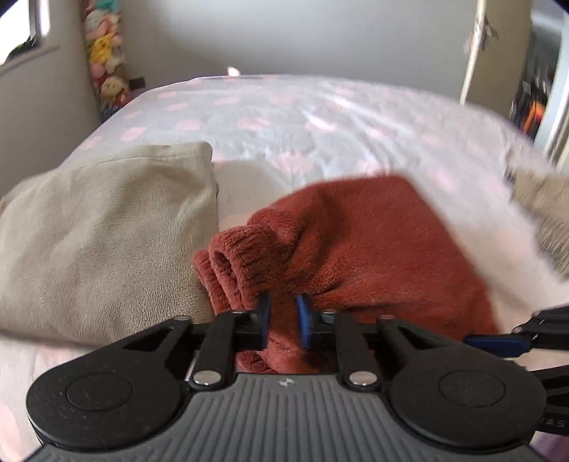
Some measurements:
Has the rust-red fleece garment at (356, 249) got more than 20 inches of space between it and the camera?
[A] No
[B] Yes
A

Has the folded beige fleece garment at (103, 235) got more than 20 inches of space between it and the camera?
[A] No
[B] Yes
A

Has the spot at (246, 65) got more than 40 inches of space between it and the camera?
[A] Yes
[B] No
A

Has the spot at (82, 195) got more than 5.8 inches of space between it and the camera?
[A] No
[B] Yes
B

